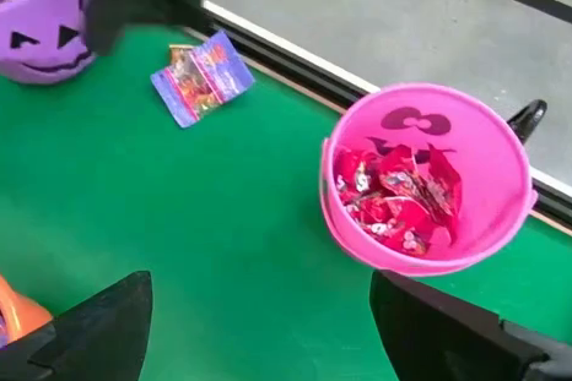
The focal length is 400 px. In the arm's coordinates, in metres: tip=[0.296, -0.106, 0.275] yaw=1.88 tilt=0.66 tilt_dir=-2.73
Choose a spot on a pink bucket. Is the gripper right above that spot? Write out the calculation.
Pink bucket: at (425, 181)
Spot straight below the gripper: (265, 325)
Gap right in the picture ≈ 0.151 m
Gap up in the picture ≈ 0.126 m
Picture right, in the arm's axes = (cos(yaw), sin(yaw)) = (cos(1.88), sin(1.88)) = (-0.304, 0.953)
Picture up, in the arm's axes = (-sin(yaw), cos(yaw)) = (-0.953, -0.304)
Move = gap right * picture right + gap up * picture up = 0.151 * (-0.304, 0.953) + 0.126 * (-0.953, -0.304) = (-0.166, 0.106) m
Target = tip + move = (0.296, -0.106) + (-0.166, 0.106) = (0.130, 0.000) m
Length of the move = sqrt((-0.166)^2 + 0.106^2) = 0.197 m
Lined up (within 0.02 m)? 0.197 >= 0.02, so no
